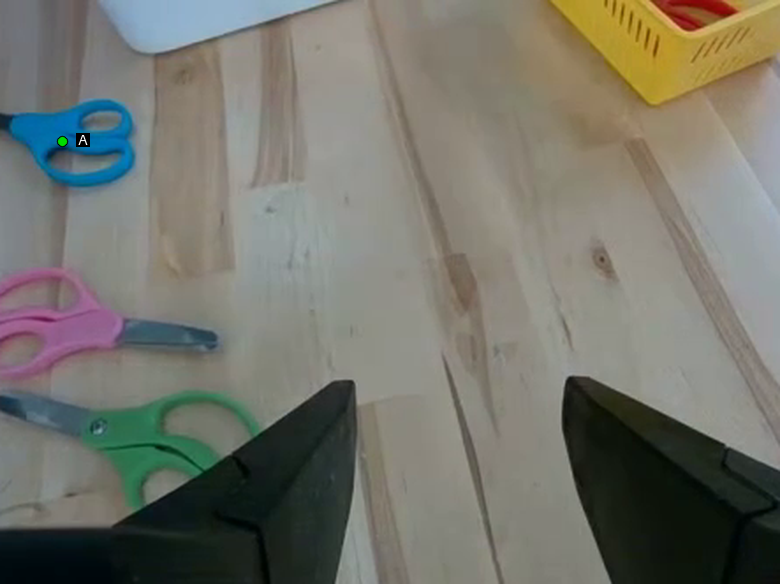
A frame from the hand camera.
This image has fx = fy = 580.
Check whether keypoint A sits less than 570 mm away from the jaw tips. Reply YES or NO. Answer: YES.
